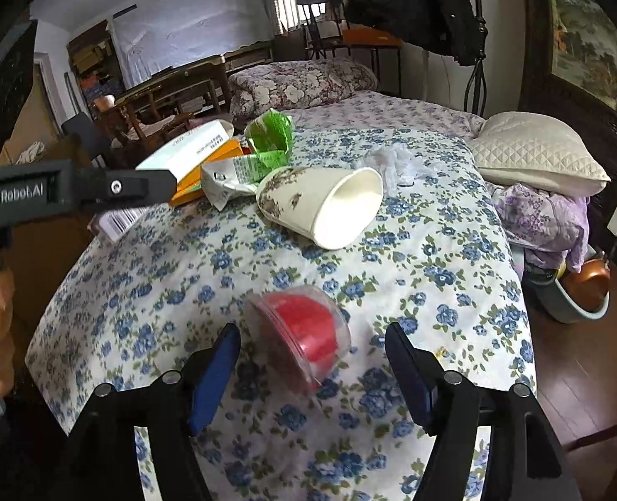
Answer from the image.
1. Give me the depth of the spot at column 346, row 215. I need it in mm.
197 mm
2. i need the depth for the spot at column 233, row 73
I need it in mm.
2647 mm
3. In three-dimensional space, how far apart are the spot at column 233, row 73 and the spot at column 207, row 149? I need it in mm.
3489 mm
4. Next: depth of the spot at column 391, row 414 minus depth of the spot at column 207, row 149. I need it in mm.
-41 mm
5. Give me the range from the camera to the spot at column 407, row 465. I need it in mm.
84 mm
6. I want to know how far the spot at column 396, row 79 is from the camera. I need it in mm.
1441 mm
